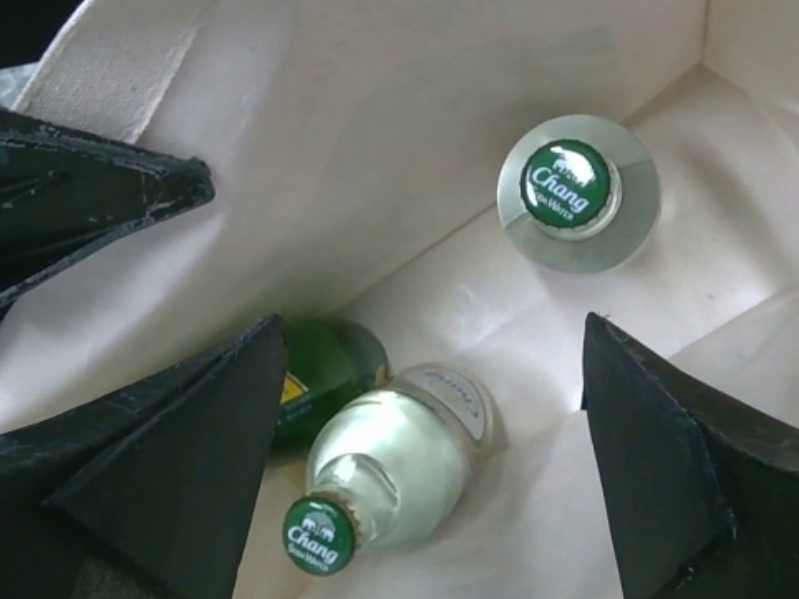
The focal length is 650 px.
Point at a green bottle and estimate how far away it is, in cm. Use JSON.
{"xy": [335, 359], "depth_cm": 33.0}
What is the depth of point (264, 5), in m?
0.161
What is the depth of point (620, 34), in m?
0.223
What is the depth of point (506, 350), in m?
0.370
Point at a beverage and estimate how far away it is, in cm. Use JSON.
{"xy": [392, 467], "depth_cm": 25.3}
